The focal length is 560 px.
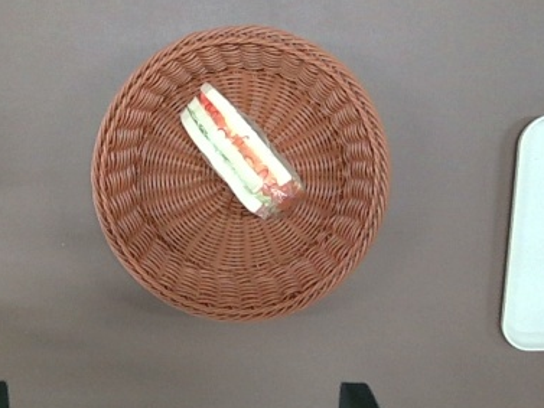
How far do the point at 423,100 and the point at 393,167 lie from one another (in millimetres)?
78

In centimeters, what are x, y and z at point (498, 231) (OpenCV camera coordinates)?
(24.9, 3.1, 64.3)

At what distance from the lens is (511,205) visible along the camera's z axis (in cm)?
63.7

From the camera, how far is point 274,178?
1.581ft

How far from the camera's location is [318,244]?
605mm

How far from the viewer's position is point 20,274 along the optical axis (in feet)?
1.989

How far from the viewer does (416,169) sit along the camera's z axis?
0.624 metres

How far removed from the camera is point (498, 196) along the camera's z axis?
636 millimetres

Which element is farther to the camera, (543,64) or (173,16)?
(543,64)

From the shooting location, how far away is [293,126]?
58.7 cm

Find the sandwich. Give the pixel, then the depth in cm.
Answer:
(238, 152), 50.4 cm

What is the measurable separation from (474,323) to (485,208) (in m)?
0.134

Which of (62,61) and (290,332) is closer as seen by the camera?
(62,61)

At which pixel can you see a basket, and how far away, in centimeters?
[145, 248], 57.8 centimeters

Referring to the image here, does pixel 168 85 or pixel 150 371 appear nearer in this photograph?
pixel 168 85

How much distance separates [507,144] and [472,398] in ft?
0.976

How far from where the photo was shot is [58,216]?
599 mm

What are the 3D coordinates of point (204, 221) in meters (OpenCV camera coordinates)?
(-0.074, 0.019, 0.600)

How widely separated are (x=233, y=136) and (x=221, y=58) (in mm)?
92
